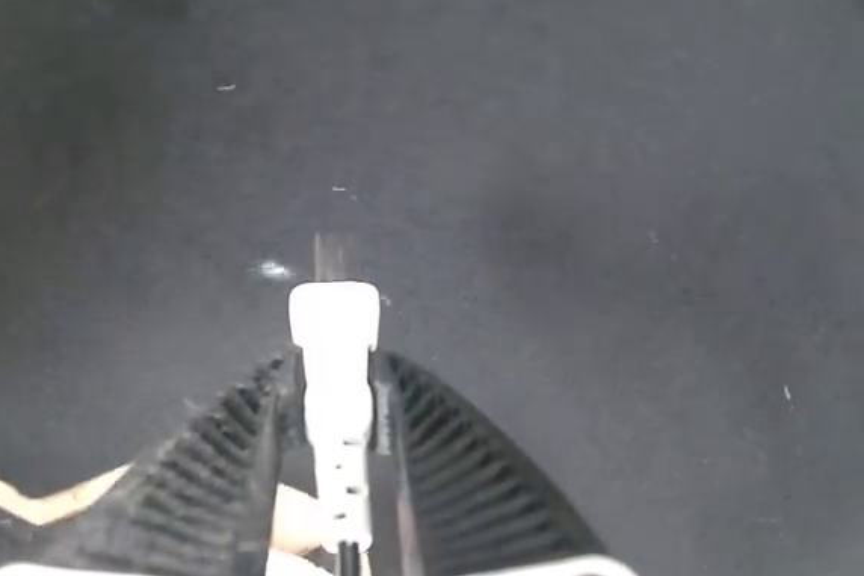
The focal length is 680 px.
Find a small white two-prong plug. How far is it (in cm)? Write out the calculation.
Position in the image: (337, 324)
Edges: (334, 281), (334, 548)
Apparent size = 548 − 281 = 267 px
True size ≈ 5.0 cm
Depth = focal length × true size ÷ apparent size = 680 × 5.0 ÷ 267 = 12.7 cm
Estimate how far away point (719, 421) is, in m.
0.21
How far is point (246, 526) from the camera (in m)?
0.09
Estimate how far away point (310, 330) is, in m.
0.12
